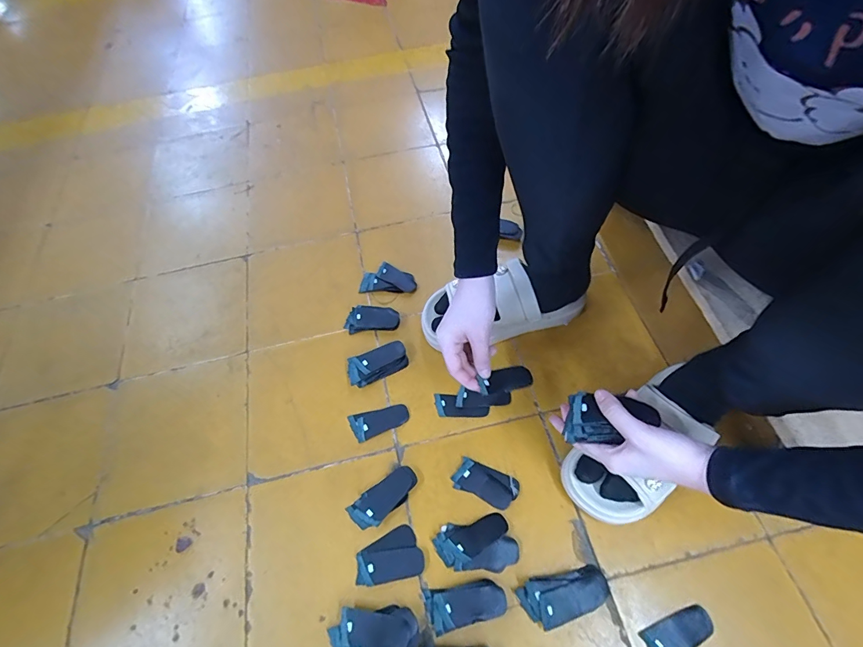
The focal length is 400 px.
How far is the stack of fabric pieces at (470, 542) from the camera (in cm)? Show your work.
Edges: (432, 542), (517, 542)
Actual span ~ 10.0 cm
Span in pixels = 517 - 432 = 85 px
Depth = focal length * actual span / span in pixels = 400 * 10.0 / 85 = 47.1 cm
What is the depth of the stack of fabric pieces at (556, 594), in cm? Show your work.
Edges: (524, 609), (603, 574)
Actual span ~ 9.6 cm
Span in pixels = sqrt((603 - 524)**2 + (609 - 574)**2) = 86 px
Depth = focal length * actual span / span in pixels = 400 * 9.6 / 86 = 44.7 cm
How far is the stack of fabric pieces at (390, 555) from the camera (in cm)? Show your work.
Edges: (356, 557), (424, 557)
Actual span ~ 8.0 cm
Span in pixels = 424 - 356 = 68 px
Depth = focal length * actual span / span in pixels = 400 * 8.0 / 68 = 47.1 cm
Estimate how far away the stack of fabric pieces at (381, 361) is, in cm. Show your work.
Edges: (347, 375), (406, 352)
Actual span ~ 9.4 cm
Span in pixels = sqrt((406 - 347)**2 + (375 - 352)**2) = 63 px
Depth = focal length * actual span / span in pixels = 400 * 9.4 / 63 = 59.7 cm
